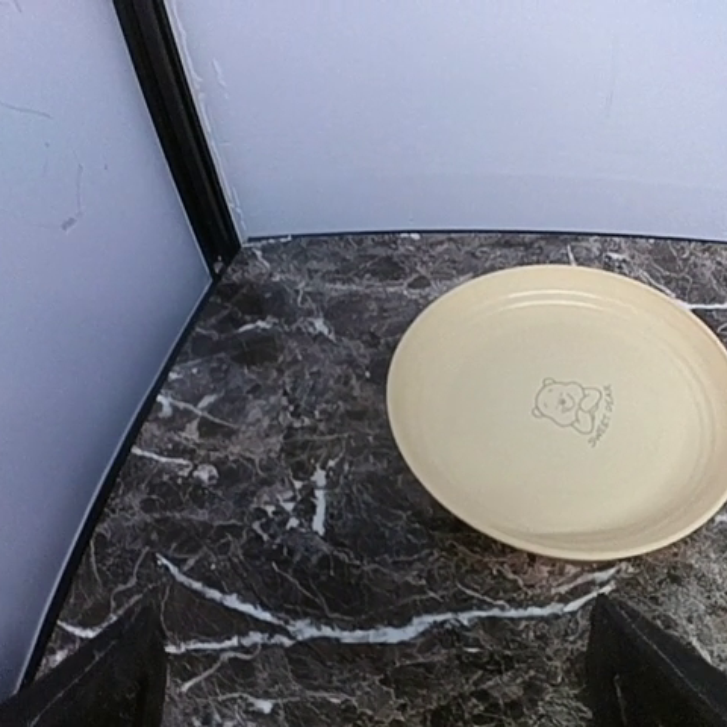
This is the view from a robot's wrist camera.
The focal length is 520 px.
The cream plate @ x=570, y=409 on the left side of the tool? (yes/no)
No.
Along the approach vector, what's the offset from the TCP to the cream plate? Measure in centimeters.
17.6
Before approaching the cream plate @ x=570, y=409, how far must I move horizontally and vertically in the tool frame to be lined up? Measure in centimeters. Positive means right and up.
[11.0, -4.5]
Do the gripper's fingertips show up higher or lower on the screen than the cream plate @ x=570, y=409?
Lower.
